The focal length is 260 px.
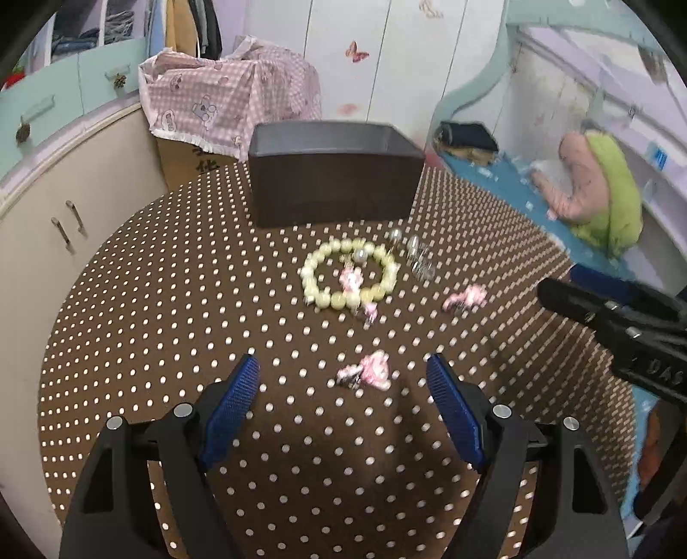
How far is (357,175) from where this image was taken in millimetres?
199

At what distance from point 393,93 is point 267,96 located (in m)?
0.903

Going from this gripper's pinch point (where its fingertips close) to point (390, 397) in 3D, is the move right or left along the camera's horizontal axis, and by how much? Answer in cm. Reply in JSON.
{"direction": "right", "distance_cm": 2.6}

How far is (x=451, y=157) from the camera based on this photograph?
1.187 metres

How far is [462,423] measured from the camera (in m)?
0.073

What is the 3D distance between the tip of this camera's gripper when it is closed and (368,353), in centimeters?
2.8

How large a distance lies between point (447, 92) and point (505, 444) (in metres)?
1.696

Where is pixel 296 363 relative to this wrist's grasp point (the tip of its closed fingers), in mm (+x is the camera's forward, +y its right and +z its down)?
(15, -27, 8)

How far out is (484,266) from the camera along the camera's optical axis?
0.219 meters

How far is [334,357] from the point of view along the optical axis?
151mm

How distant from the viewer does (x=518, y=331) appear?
6.87 inches

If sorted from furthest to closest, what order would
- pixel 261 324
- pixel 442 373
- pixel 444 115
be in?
pixel 444 115 → pixel 261 324 → pixel 442 373

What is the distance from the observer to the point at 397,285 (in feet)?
0.629

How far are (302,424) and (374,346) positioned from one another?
6.4 centimetres

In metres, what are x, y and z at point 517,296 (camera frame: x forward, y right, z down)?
(0.199, 0.153, 0.007)

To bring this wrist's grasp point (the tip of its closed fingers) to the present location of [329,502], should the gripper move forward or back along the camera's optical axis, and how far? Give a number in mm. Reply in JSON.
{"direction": "back", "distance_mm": 33}

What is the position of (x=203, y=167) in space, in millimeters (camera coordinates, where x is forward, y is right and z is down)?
(818, -527, -453)

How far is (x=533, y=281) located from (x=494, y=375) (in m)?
0.128

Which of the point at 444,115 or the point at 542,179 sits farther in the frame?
the point at 444,115

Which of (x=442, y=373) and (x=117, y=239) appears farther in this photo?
(x=117, y=239)

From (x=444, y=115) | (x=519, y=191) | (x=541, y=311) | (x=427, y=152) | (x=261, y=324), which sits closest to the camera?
(x=261, y=324)

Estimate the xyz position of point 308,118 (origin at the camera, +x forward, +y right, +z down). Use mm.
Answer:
(1061, -171, -797)

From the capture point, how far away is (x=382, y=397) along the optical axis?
137 millimetres

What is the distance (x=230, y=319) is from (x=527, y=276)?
264 millimetres

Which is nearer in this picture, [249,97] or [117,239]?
[117,239]

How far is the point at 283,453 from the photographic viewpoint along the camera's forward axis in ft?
0.369

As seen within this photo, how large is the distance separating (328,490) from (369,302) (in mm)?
114
